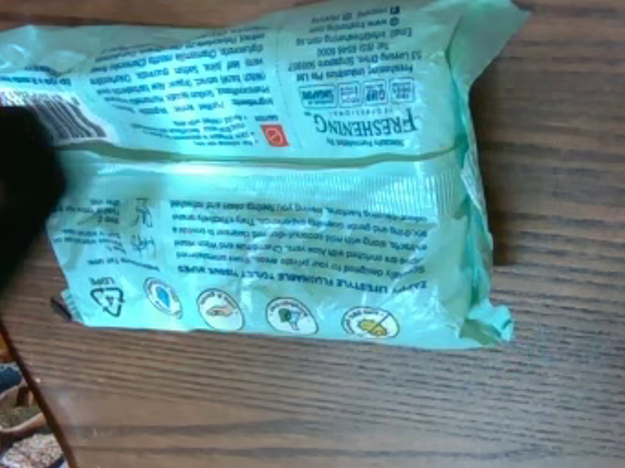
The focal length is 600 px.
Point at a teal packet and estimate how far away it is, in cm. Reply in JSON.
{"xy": [272, 211], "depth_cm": 12.7}
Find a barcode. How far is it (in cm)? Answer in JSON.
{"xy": [72, 125], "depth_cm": 13.4}
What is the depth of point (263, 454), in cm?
20.1
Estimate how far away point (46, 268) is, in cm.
18.2
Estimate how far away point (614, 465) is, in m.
0.171
